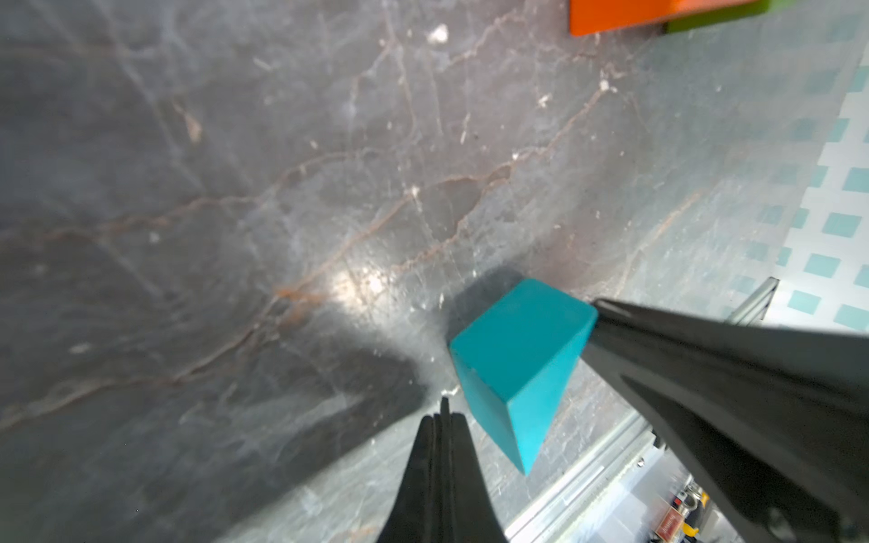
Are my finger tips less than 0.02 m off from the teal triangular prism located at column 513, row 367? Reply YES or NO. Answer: NO
